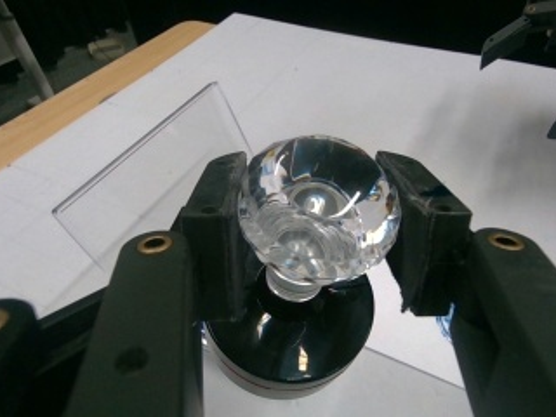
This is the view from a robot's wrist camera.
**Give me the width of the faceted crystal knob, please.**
3.9 centimeters.

